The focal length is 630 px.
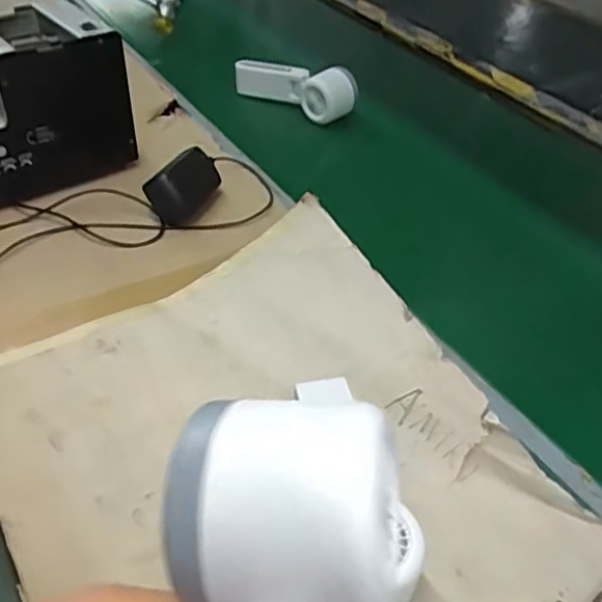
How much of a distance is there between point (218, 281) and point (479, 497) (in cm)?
28.1

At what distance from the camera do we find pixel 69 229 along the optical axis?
2.098 feet

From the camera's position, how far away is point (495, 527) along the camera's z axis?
1.350 ft

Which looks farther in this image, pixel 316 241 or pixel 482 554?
pixel 316 241

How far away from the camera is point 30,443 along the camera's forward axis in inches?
17.14

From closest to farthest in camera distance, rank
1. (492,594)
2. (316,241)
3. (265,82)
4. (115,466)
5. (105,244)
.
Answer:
(492,594), (115,466), (316,241), (105,244), (265,82)

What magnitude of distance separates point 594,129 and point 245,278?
0.587 meters

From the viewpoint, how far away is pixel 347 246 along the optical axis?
538 millimetres

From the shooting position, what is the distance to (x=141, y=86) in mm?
787

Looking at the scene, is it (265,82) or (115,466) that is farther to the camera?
(265,82)

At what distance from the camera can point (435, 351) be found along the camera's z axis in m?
0.483

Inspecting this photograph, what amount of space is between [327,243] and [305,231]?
0.026 m

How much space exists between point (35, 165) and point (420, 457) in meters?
0.481

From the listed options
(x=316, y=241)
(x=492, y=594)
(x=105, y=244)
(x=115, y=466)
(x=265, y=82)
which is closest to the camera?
(x=492, y=594)

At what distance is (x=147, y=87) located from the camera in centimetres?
79.7

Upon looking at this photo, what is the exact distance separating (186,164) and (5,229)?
19.1 centimetres

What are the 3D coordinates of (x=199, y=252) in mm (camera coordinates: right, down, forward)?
(-98, -47, 614)

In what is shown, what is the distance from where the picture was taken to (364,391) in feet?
1.578

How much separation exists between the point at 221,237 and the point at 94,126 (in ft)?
0.746

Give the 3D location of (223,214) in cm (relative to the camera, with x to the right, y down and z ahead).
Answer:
(-7.9, -8.9, 64.7)

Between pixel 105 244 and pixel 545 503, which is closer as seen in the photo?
pixel 545 503

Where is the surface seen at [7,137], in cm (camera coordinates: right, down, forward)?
(-28.4, -15.8, 61.1)

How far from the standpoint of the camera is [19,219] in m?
0.646
